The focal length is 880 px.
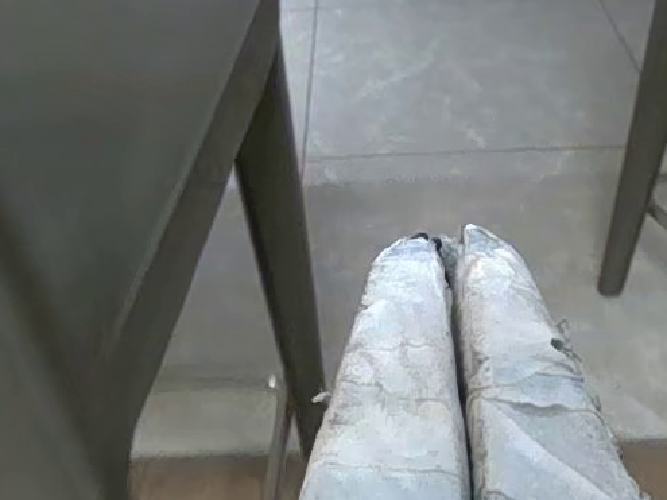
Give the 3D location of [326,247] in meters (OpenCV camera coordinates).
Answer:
(-0.009, -0.003, 1.243)

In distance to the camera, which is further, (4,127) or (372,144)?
(372,144)

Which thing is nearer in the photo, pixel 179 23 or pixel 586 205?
pixel 179 23

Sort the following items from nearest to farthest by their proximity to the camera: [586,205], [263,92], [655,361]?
[263,92], [655,361], [586,205]

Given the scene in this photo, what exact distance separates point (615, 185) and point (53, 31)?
100.4 cm

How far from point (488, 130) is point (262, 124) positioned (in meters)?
0.92

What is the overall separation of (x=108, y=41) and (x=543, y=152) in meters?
1.02

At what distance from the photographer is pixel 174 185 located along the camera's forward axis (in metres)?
0.37

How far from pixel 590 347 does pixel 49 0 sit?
756 mm

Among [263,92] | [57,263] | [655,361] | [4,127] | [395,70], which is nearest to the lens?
[57,263]

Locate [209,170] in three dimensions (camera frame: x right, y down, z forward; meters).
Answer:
(-0.056, -0.036, 0.407)

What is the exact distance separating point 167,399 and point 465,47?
3.183 feet

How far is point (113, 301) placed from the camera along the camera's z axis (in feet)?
1.02

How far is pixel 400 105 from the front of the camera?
1532mm

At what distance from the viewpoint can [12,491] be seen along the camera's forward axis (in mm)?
251

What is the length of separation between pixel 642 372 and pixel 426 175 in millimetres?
488

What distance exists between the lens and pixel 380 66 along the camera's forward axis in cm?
165.2

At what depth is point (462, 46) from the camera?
1.69 meters

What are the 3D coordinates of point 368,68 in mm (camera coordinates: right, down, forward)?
(65, -334, 1646)

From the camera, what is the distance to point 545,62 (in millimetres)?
1625

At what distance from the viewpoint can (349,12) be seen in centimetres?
184.1

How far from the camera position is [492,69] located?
63.66 inches

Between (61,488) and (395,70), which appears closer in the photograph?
(61,488)
